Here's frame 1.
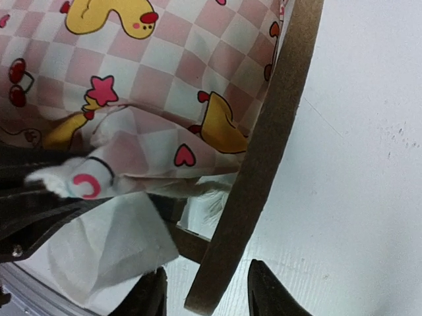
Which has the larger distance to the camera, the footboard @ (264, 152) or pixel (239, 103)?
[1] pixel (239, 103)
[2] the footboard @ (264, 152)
1

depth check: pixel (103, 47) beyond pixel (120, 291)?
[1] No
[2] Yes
1

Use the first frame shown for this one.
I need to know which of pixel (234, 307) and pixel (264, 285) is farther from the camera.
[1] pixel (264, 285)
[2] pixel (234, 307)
2

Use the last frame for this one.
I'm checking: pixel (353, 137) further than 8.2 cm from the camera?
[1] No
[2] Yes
2

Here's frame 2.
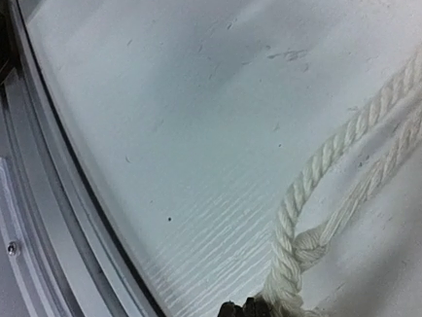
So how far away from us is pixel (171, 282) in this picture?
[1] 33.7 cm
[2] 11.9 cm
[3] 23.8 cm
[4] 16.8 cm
4

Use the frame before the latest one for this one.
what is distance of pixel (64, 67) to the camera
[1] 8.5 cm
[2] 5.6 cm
1

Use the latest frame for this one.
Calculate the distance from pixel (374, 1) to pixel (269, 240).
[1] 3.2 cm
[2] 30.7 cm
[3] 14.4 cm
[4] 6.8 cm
3

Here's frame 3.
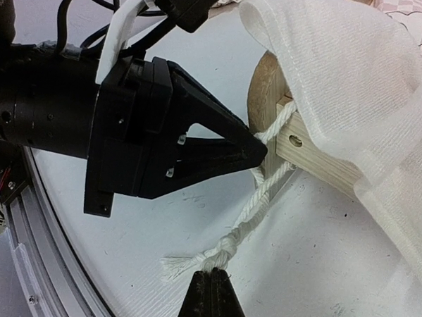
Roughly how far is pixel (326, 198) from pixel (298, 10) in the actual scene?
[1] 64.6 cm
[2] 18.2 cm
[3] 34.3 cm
2

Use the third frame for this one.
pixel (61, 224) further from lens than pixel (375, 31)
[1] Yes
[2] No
1

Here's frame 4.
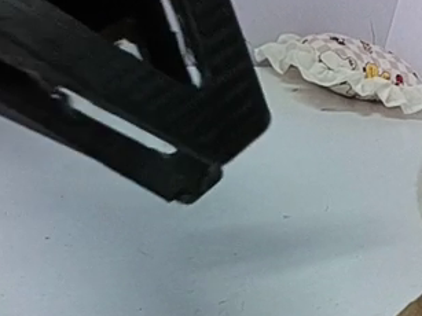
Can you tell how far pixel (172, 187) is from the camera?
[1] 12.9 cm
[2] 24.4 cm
1

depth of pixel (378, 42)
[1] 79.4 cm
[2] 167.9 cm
1

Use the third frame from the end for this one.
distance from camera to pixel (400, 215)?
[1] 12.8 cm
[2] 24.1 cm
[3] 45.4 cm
1

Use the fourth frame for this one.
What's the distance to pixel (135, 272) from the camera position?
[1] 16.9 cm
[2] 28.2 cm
2

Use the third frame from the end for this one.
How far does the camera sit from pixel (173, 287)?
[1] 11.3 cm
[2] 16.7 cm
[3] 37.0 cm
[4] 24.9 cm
2

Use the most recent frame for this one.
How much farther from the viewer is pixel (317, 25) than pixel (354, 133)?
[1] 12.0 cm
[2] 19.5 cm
2

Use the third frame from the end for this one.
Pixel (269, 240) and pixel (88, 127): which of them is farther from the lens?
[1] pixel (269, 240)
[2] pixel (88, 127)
2

